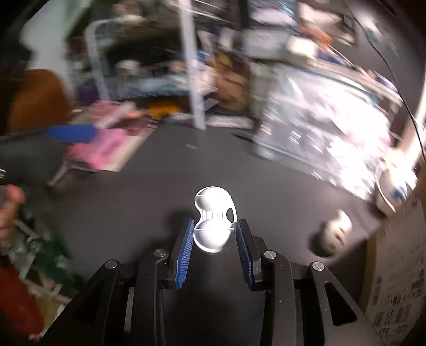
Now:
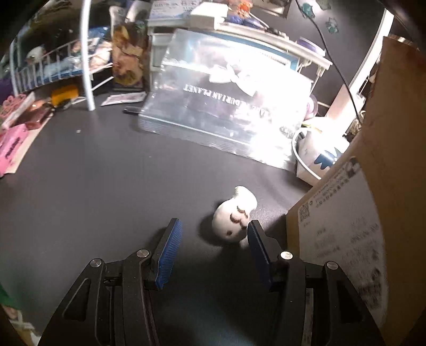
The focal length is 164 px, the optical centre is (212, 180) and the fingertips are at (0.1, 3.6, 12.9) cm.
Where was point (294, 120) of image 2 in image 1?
[376, 155]
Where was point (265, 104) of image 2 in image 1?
[354, 139]
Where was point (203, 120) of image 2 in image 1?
[307, 151]
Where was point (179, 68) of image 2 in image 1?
[285, 102]
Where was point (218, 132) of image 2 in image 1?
[319, 163]
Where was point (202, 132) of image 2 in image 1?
[307, 162]
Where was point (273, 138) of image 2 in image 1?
[360, 172]
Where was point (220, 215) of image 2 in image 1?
[329, 232]
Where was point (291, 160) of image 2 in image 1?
[373, 193]
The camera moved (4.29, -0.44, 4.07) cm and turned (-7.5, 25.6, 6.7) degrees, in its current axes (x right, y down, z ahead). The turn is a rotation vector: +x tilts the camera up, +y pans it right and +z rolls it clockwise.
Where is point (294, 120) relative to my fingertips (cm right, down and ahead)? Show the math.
Same point in image 1: (376, 155)
Lens distortion: too large to triangulate
Estimated depth ≈ 20.9 cm
Right of the camera ≈ 12.2 cm
Down from the camera ≈ -9.0 cm
From the fingertips = (right, down, depth) − fingertips = (12.2, -9.0, 20.9) − (0.1, 3.6, 12.9) = (12.1, -12.6, 8.0) cm
Would closing now pinch that exact spot? no
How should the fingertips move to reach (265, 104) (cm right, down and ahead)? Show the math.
Same point in image 1: (354, 139)
Lens distortion: too large to triangulate
Estimated depth ≈ 20.3 cm
Right of the camera ≈ 7.5 cm
Down from the camera ≈ -10.6 cm
From the fingertips = (right, down, depth) − fingertips = (7.5, -10.6, 20.3) − (0.1, 3.6, 12.9) = (7.4, -14.2, 7.4) cm
Would closing now pinch that exact spot? no
